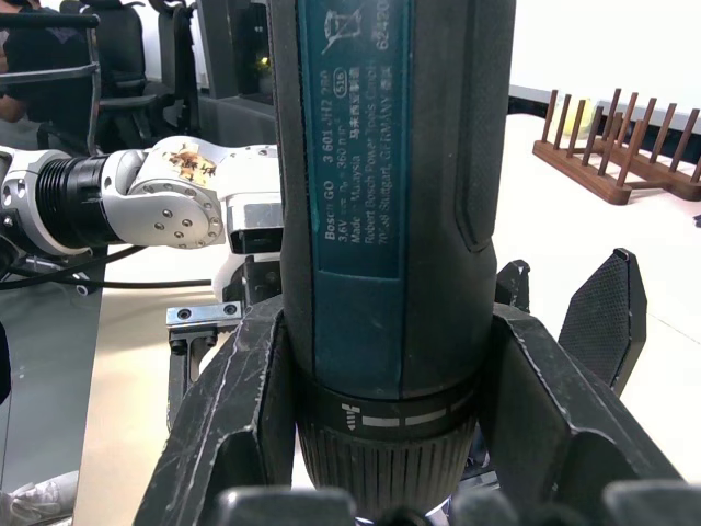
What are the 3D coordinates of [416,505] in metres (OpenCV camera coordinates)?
(0.013, 0.047, 0.082)

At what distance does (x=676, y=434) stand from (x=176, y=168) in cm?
31.0

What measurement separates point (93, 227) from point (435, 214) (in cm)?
24.7

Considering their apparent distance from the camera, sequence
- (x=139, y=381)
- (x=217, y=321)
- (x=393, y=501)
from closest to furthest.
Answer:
(x=393, y=501), (x=217, y=321), (x=139, y=381)

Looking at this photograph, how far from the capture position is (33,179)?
0.239m

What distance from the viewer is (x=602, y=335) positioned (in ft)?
0.458

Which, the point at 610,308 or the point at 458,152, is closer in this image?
the point at 458,152

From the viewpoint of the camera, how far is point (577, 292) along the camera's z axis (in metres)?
0.148

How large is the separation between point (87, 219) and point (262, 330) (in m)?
0.222

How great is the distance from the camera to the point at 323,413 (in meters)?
0.075

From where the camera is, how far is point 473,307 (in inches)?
2.69

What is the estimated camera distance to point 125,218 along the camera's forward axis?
24.1 centimetres

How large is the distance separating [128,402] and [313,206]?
246 millimetres

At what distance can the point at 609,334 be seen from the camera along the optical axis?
0.137 metres

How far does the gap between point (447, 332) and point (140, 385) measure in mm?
255

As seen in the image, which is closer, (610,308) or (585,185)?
(610,308)

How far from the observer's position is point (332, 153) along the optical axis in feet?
0.197

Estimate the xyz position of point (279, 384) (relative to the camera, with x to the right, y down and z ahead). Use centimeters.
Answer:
(-1.1, 1.9, 6.7)

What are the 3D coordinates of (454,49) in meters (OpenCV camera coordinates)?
(0.014, -0.028, 0.057)

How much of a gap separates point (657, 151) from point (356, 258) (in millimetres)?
673

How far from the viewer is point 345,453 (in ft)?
0.250

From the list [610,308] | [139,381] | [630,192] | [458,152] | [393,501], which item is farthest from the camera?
[630,192]

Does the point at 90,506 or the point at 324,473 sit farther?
the point at 90,506
